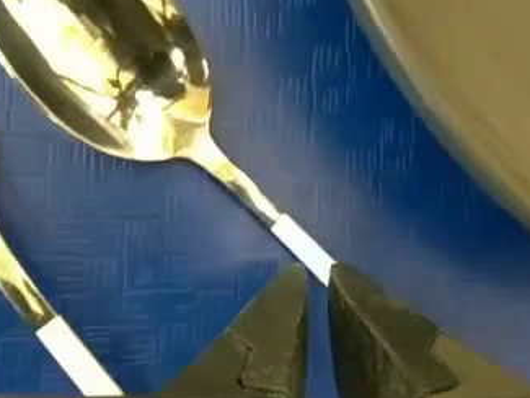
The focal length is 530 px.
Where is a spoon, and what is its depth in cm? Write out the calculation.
Pixel: (82, 23)
Edges: (97, 148), (202, 55)
Size in the image = √((202 - 97)² + (148 - 55)²) = 140 px
Physical size ≈ 2.7 cm
Distance from the camera = focal length × physical size / size in the image = 530 × 2.7 / 140 = 10.2 cm
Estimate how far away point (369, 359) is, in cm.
7.4
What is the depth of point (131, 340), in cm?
10.4
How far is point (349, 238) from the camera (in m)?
0.114
